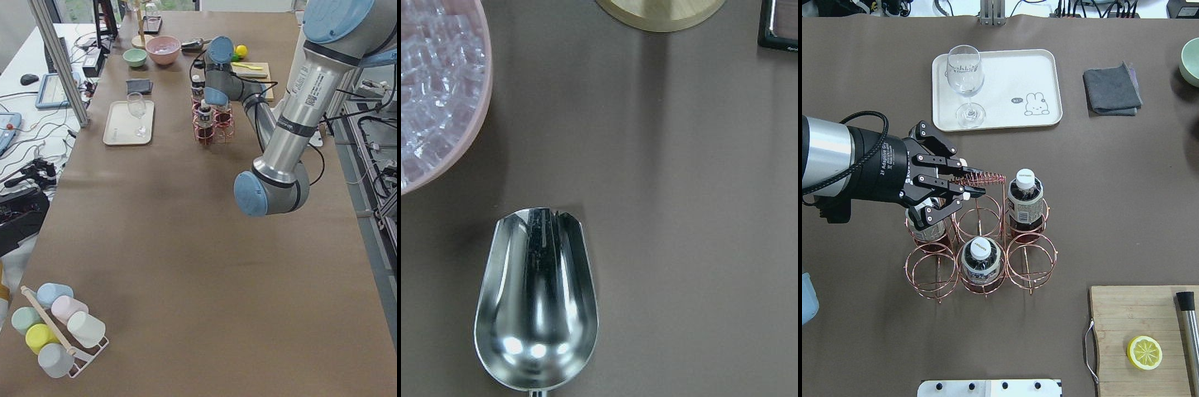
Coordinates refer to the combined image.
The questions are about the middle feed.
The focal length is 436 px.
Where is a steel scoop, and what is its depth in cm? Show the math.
Location: (536, 303)
Opposite edges: (474, 321), (597, 339)
Size in the image = √((597 − 474)² + (339 − 321)²) = 124 px
Actual size ≈ 9.7 cm
Distance = focal length × actual size / size in the image = 436 × 9.7 / 124 = 34.1 cm
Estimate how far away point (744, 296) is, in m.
0.402
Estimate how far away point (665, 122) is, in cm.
39.2
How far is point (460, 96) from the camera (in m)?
0.316
